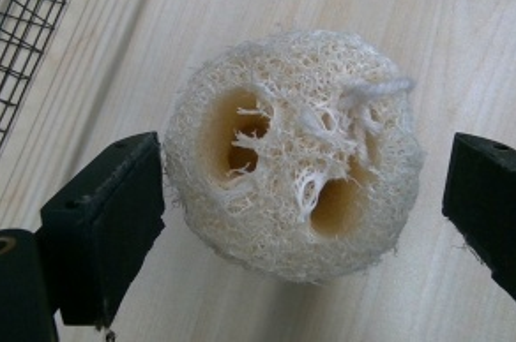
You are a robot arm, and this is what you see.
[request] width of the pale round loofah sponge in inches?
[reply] approximately 2.3 inches
